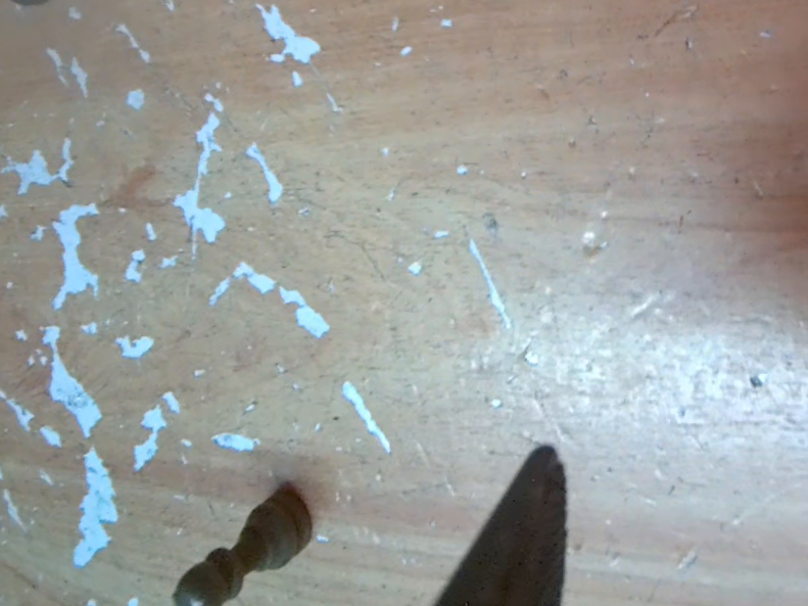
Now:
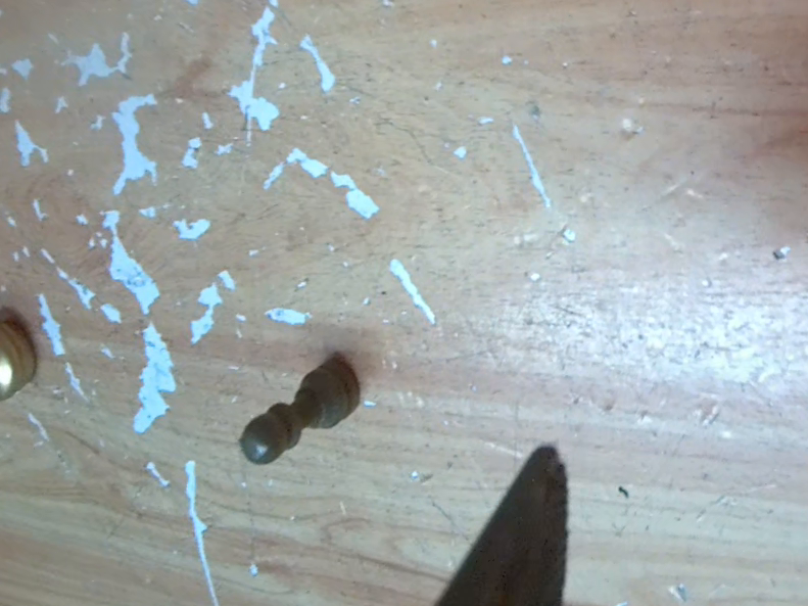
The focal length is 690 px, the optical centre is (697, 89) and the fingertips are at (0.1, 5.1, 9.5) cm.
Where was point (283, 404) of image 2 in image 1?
[225, 546]
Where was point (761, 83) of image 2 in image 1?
[731, 196]
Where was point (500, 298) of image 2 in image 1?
[459, 426]
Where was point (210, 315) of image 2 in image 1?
[155, 439]
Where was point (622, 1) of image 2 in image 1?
[581, 108]
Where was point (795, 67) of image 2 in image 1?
[767, 180]
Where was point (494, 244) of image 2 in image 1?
[452, 367]
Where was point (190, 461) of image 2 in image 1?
[133, 598]
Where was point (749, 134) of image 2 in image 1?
[720, 250]
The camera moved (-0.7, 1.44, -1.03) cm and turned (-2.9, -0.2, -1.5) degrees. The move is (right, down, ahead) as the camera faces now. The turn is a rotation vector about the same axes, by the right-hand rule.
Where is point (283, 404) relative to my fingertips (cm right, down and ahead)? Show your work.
Same point in image 1: (225, 546)
Lens distortion: small
With the camera's turn undone = (225, 546) rotated by (2.9, 0.2, 1.5) degrees = (232, 484)
Disparity in y = 484 − 404 = 80 px
Pixels from centre = 484 − 89 = 395 px
Depth = (focal length × move down − pixels from centre × move ahead) / disparity = (690 × 1.44 − 395 × (-1.03)) / 80 = (993.6 − (-406.85)) / 80 = 1400.45 / 80 = 17.5 cm
Right of the camera ≈ -10.5 cm
Down from the camera ≈ 7.5 cm
Offset = (right, down, depth) − fingertips = (-10.5, 7.5, 17.5) − (0.1, 5.1, 9.5) = (-10.6, 2.4, 8.0) cm
Between the fingers? no
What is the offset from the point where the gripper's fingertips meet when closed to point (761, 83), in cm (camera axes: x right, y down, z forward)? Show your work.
Same point in image 1: (731, 196)
Lens distortion: small, but non-square pixels can throw off triangulation
Depth by eye ≈ 14.9 cm
Right of the camera = (x − centre x) × depth / focal length = (761 − 697) × 14.9 / 690 = 1.4 cm
Down from the camera = (y − centre y) × depth / focal length = (83 − 89) × 14.9 / 690 = -0.1 cm
Offset = (right, down, depth) − fingertips = (1.4, -0.1, 14.9) − (0.1, 5.1, 9.5) = (1.3, -5.2, 5.4) cm
Between the fingers? no
